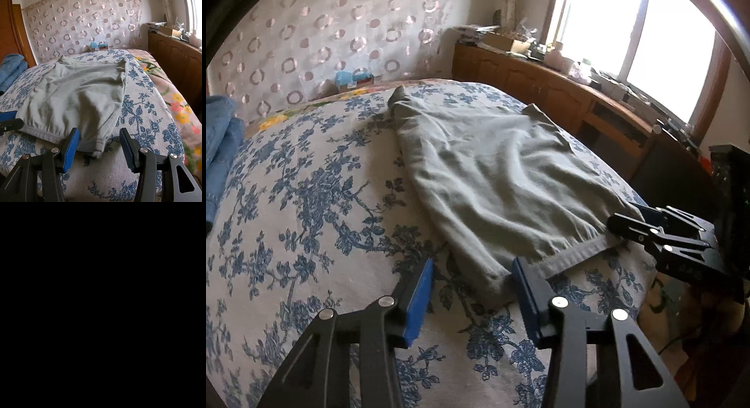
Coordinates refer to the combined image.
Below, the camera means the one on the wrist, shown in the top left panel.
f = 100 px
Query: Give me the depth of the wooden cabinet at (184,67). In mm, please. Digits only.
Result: 941
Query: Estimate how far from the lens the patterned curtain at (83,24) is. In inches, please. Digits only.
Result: 59.2
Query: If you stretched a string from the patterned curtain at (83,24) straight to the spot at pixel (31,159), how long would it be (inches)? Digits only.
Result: 80.4
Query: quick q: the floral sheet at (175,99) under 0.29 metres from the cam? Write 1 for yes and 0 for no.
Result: 0
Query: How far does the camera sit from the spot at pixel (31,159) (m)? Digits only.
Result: 0.061
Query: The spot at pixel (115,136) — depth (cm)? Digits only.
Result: 14.9
